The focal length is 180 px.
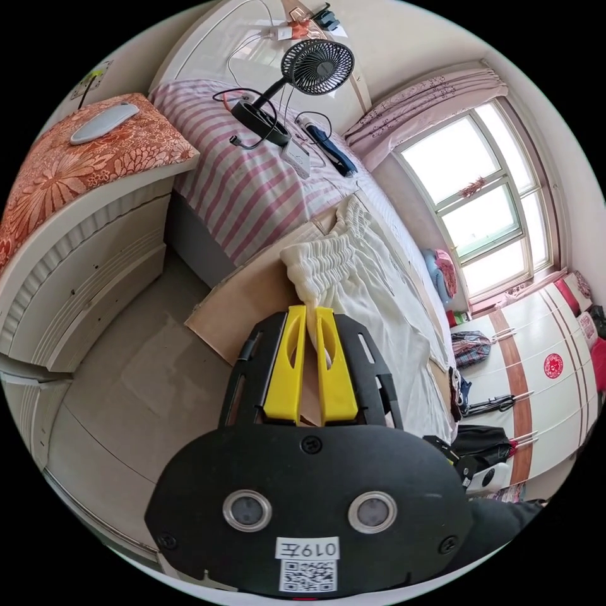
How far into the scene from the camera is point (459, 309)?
2.813 m

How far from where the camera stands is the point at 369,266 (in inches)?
16.78

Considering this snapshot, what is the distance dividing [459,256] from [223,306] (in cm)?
383.9

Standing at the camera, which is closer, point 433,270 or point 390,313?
point 390,313

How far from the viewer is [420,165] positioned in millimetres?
1906

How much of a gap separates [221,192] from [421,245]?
309.1 centimetres

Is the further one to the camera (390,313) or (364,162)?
(364,162)

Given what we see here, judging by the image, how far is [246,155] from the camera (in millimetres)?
320

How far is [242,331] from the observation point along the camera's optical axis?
19.1 cm

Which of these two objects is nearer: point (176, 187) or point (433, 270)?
point (176, 187)

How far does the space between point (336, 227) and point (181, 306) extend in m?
0.793

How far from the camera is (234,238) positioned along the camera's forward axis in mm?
453

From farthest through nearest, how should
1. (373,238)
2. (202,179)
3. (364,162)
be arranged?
(364,162) → (373,238) → (202,179)

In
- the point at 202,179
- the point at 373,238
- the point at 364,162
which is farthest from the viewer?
the point at 364,162

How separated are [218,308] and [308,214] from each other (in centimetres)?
34.2

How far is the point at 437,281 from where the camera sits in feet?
6.998

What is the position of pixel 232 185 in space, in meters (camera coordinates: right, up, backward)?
(-0.174, 0.293, -0.347)

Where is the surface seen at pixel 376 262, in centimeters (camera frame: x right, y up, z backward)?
(20.6, 13.0, -47.8)

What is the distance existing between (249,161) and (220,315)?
0.389 m

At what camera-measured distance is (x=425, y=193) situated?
203.9 centimetres

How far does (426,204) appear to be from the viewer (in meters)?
2.100

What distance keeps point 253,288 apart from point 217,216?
0.353 metres

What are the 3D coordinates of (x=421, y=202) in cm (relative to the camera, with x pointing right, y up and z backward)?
(180.1, 161.5, -211.5)
